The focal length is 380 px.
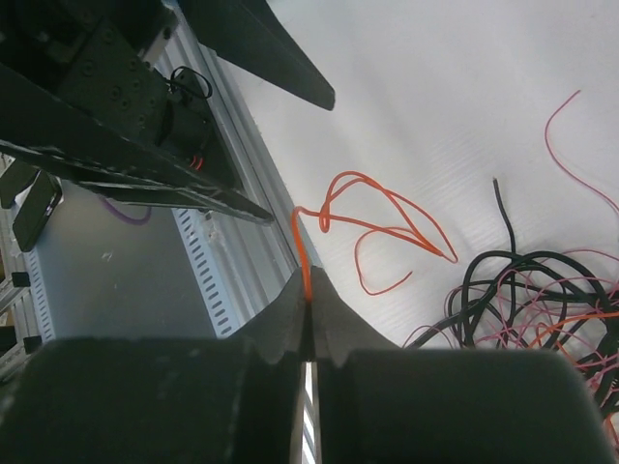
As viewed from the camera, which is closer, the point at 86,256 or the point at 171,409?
the point at 171,409

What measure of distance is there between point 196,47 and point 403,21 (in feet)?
0.953

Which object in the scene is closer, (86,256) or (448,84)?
(448,84)

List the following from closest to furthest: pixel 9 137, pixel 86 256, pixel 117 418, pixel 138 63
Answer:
pixel 117 418, pixel 9 137, pixel 138 63, pixel 86 256

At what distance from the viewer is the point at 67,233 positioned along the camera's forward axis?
632 millimetres

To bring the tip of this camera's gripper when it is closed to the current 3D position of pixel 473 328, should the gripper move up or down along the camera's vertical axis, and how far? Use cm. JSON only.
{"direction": "down", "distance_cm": 5.8}

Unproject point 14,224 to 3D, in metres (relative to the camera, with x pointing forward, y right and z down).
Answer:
(0.694, -0.549, -0.023)

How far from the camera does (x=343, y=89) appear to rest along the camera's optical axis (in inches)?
15.67

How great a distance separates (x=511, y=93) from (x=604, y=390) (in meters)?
0.238

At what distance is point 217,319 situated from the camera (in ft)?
1.491

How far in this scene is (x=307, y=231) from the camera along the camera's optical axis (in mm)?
405

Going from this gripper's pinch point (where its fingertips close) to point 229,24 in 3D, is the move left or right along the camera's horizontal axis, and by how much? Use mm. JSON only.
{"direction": "left", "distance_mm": 32}

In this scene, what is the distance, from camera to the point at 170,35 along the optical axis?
18.0 cm

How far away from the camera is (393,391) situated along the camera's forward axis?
3.1 cm

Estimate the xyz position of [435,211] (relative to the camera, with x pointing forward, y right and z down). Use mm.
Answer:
(341, 113, -23)

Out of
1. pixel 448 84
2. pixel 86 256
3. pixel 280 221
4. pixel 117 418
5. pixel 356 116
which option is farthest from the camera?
pixel 86 256

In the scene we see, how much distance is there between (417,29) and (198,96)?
28.1 centimetres

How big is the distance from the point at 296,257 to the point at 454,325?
0.171 meters

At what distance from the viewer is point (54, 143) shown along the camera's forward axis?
0.111 meters

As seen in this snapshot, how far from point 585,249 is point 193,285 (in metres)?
0.410

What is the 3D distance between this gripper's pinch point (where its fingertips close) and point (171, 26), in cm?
13.7

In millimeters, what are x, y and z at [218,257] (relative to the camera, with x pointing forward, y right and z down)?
(461, -113, 25)

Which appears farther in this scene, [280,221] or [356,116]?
[280,221]

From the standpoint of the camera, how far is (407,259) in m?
0.350

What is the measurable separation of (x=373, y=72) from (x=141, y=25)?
0.267 meters

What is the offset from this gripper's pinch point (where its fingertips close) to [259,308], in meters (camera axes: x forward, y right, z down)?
(0.276, -0.056, 0.064)

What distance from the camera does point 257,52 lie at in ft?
0.532
